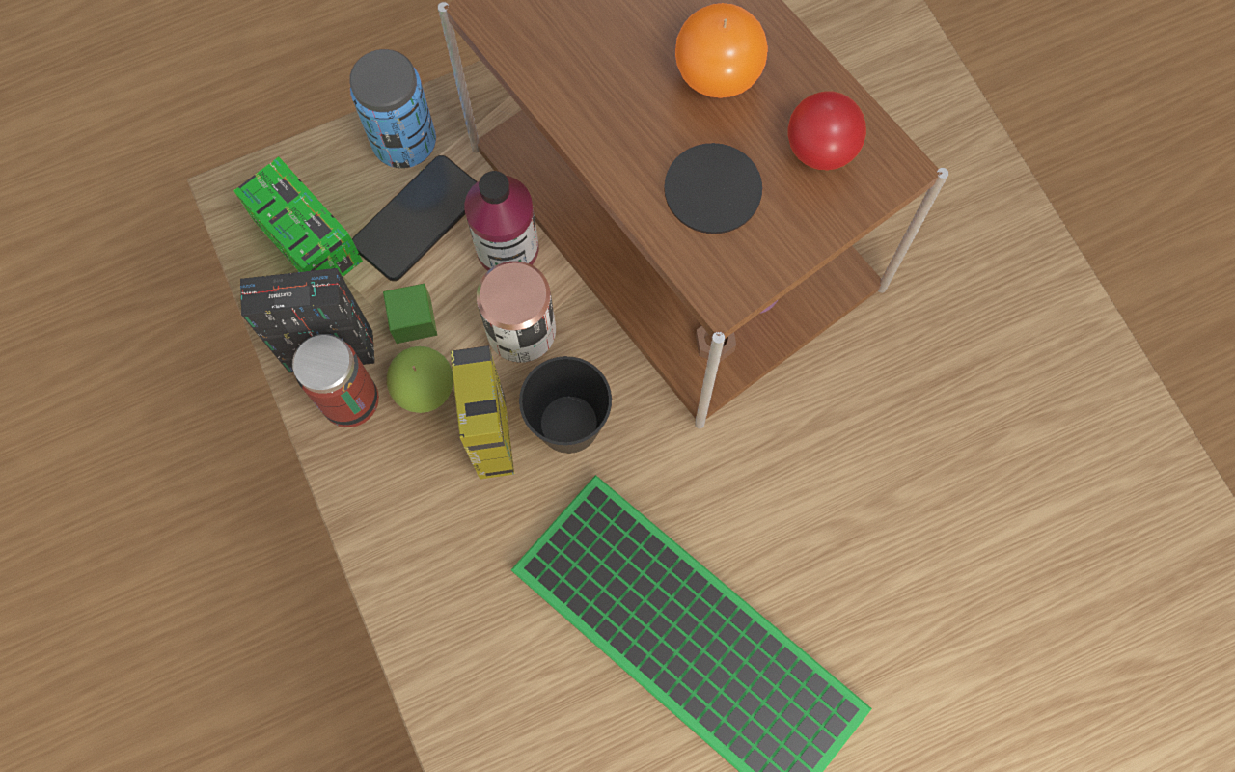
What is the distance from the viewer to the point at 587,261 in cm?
135.1

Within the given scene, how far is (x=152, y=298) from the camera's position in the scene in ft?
6.938

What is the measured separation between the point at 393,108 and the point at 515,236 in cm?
18.4

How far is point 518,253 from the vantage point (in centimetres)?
131.4

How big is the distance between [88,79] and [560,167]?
1.269 m

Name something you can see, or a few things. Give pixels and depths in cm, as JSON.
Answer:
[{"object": "box", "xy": [297, 220], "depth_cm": 130.3}, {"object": "phone", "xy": [415, 218], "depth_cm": 137.8}]

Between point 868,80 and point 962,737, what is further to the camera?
point 868,80

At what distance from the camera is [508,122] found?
1.402 m

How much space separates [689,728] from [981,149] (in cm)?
71.7

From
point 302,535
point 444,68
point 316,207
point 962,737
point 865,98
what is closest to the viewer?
point 865,98

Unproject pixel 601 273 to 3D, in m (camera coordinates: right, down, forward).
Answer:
(-0.017, -0.121, 1.347)

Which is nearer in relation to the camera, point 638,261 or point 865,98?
point 865,98

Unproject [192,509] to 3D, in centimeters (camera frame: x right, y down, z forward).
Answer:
(-68.3, 19.8, 200.7)

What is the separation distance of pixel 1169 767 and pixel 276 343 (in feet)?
3.177

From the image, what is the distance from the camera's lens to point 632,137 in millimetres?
1111

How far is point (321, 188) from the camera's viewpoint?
4.588ft

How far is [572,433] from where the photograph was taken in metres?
1.308

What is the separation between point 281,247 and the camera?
1.326 metres
